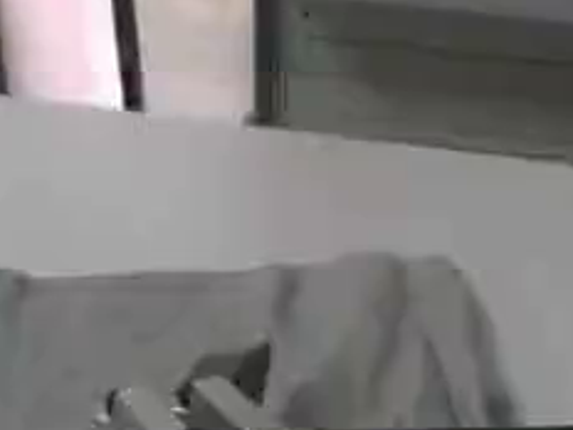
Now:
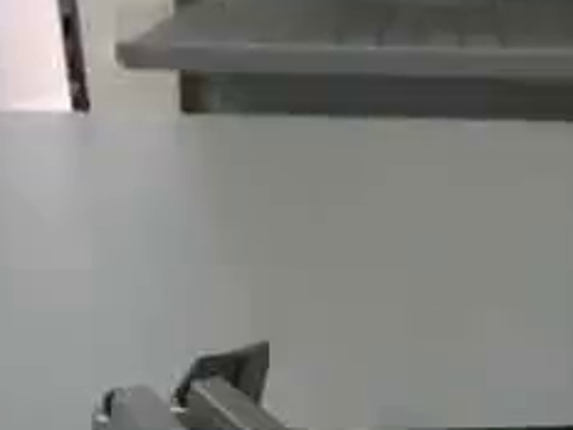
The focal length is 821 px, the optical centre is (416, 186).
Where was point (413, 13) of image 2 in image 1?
out of view
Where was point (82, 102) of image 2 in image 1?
[126, 24]
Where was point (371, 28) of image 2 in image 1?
out of view
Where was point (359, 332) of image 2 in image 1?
out of view
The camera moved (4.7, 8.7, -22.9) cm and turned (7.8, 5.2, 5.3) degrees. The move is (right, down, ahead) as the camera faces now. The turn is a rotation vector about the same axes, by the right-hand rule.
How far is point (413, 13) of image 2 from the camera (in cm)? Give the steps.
Same point in image 1: out of view, so can't triangulate
Depth ≈ 131.8 cm
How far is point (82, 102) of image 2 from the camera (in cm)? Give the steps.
Same point in image 1: (126, 24)
Lens distortion: small
With the camera's turn undone = (126, 24) rotated by (-7.8, -5.2, -5.3) degrees = (35, 165)
Shift in y = 165 - 102 = 63 px
Pixels from centre = 165 - 186 = -21 px
Depth = (focal length * move down - pixels from centre * move ahead) / shift = (821 * 8.7 - (-21) * (-22.9)) / 63 = (7142.7 - 480.9) / 63 = 6661.8 / 63 = 105.7 cm
